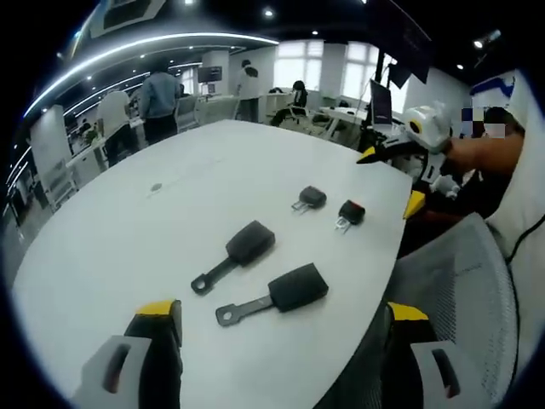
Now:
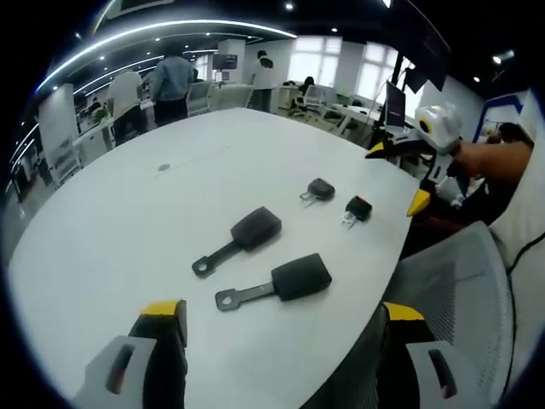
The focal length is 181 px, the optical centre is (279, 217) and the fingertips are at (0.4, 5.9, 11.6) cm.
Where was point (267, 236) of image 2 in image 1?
[262, 250]
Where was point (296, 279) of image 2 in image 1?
[293, 290]
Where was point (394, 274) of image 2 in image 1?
[392, 276]
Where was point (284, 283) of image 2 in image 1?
[282, 295]
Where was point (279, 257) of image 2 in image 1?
[275, 270]
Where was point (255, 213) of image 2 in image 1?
[248, 228]
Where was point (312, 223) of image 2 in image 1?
[306, 232]
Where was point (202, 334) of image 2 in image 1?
[205, 349]
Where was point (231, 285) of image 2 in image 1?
[230, 300]
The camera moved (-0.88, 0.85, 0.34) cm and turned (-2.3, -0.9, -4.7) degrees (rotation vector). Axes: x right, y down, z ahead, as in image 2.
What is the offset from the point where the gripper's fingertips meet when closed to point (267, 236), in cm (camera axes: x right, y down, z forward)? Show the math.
In image 1: (262, 250)
Lens distortion: small
Without the rotation = (262, 250) rotated by (2.3, 0.9, 4.7) degrees = (263, 241)
Parallax in y = 241 - 236 = 5 px, too small to triangulate
Estimated depth ≈ 29.2 cm
Right of the camera = (x - centre x) × depth / focal length = (267 - 279) × 29.2 / 181 = -1.9 cm
Down from the camera = (y - centre y) × depth / focal length = (236 - 217) × 29.2 / 181 = 3.1 cm
Offset = (right, down, depth) - fingertips = (-1.9, 3.1, 29.2) - (0.4, 5.9, 11.6) = (-2.3, -2.8, 17.6) cm
Is that point where the fingertips would close? no
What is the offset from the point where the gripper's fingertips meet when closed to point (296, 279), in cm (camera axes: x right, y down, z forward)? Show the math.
In image 1: (293, 290)
Lens distortion: small
Without the rotation = (293, 290) rotated by (2.3, 0.9, 4.7) degrees = (290, 283)
Parallax in x = 290 - 296 = -6 px, too small to triangulate
Estimated depth ≈ 22.6 cm
Right of the camera ≈ 2.2 cm
Down from the camera ≈ 8.1 cm
Offset = (right, down, depth) - fingertips = (2.2, 8.1, 22.6) - (0.4, 5.9, 11.6) = (1.8, 2.2, 11.0) cm
Is that point where the fingertips would close? no
